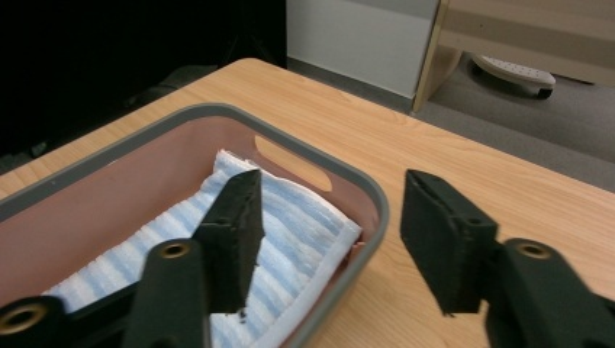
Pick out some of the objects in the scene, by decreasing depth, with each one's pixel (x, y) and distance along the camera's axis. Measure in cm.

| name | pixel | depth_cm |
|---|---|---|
| blue striped towel | [306, 238] | 23.3 |
| brown plastic bin | [52, 228] | 21.8 |

